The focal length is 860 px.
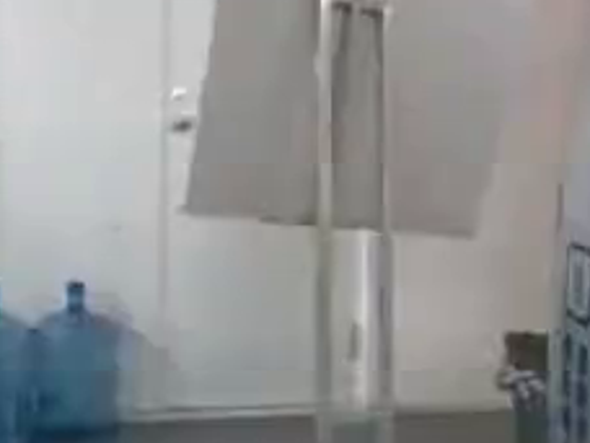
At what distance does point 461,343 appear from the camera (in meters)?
2.937

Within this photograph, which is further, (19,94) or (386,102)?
(19,94)

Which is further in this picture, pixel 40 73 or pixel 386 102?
pixel 40 73

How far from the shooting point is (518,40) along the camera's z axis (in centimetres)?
157.8

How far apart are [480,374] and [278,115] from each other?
184.0 centimetres

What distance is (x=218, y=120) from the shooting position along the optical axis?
1337 mm

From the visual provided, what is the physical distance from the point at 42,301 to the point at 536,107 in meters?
1.791

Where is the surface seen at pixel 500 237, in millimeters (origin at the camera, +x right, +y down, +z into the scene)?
(724, 53, 2948)

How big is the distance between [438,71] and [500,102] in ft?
0.530

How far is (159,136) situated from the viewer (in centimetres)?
301.1

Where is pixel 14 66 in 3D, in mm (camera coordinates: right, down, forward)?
(-890, -495, 2987)

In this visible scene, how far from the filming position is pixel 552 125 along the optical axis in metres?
2.971

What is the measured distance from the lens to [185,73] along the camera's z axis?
9.957 feet

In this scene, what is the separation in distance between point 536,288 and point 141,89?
4.977ft

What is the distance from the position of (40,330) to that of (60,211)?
41.8 centimetres

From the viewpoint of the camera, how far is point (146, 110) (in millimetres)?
3014

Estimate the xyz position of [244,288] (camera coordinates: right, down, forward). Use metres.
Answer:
(-0.162, 0.233, 2.993)

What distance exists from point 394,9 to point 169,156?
1681mm

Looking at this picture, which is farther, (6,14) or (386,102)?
(6,14)

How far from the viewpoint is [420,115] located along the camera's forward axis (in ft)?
4.938

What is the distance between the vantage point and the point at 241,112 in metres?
1.347
